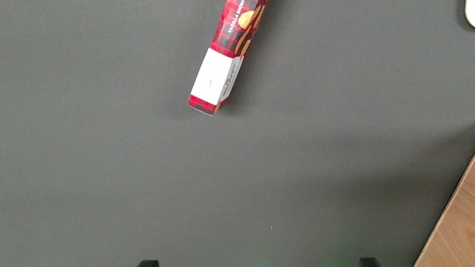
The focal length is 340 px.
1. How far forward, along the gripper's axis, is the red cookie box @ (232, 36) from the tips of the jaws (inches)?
13 inches
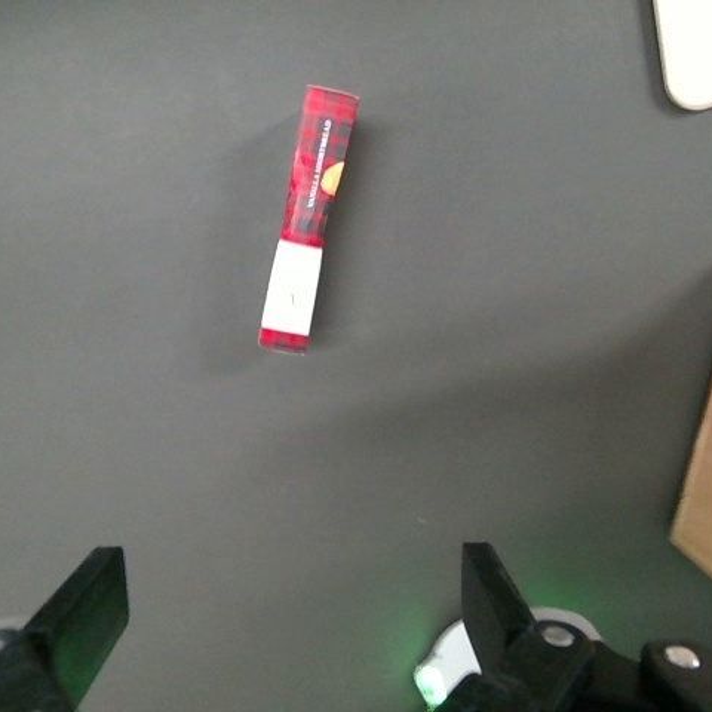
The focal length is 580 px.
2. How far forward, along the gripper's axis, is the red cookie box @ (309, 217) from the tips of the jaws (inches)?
13 inches
